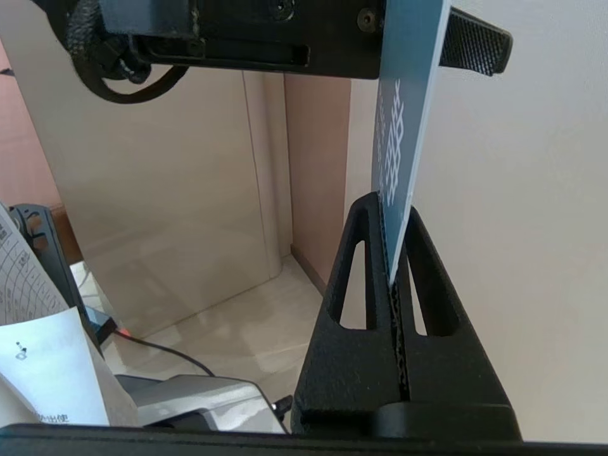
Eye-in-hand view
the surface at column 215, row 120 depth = 83 cm
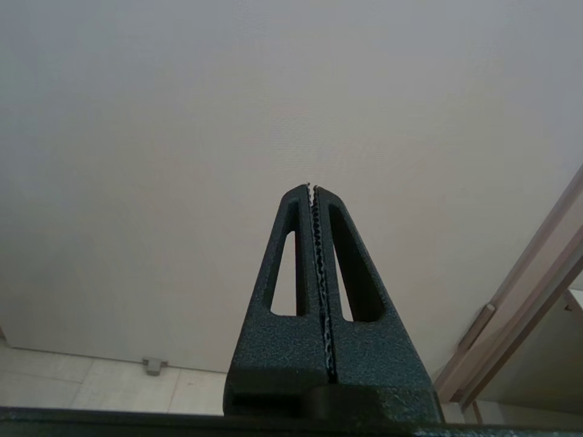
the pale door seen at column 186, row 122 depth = 51 cm
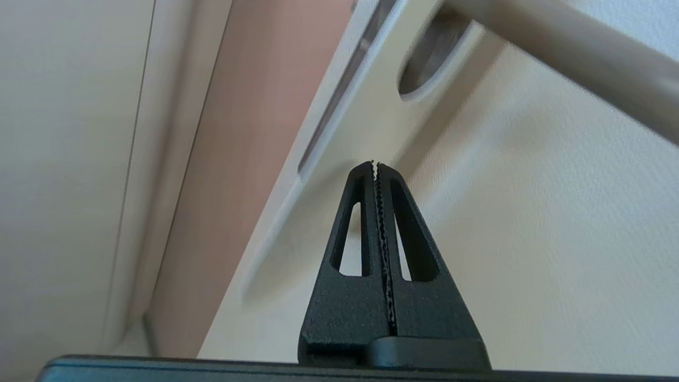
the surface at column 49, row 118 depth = 44 cm
